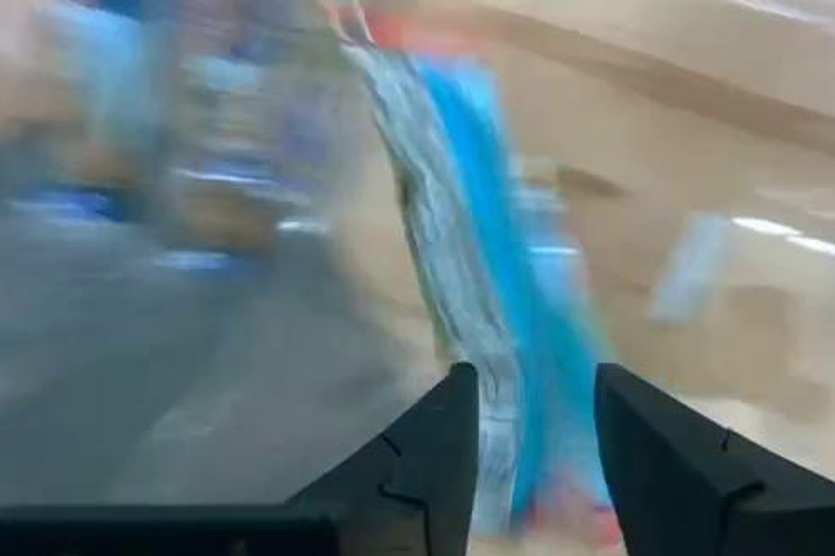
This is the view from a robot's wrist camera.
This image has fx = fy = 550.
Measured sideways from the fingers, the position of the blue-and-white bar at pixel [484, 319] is 1.5 cm to the left.
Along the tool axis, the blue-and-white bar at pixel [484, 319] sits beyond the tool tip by 8.9 cm.
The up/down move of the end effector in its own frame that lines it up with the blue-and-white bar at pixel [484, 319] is 2.2 cm down.
